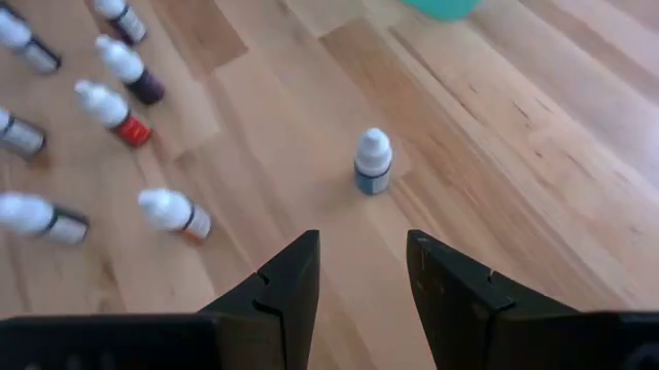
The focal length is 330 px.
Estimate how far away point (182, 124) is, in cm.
21.4
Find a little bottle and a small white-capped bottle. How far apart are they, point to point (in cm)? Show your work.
Little bottle: at (104, 103), depth ≈ 17.7 cm
Small white-capped bottle: at (374, 158), depth ≈ 15.1 cm
Gap in the image plane ≈ 14.5 cm
Depth gap = 17.7 − 15.1 = 2.6 cm
Total distance = √(gap in the image plane² + depth gap²) = √(14.5² + 2.6²) = 14.7 cm
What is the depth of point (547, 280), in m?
0.160
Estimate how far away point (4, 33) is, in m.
0.209
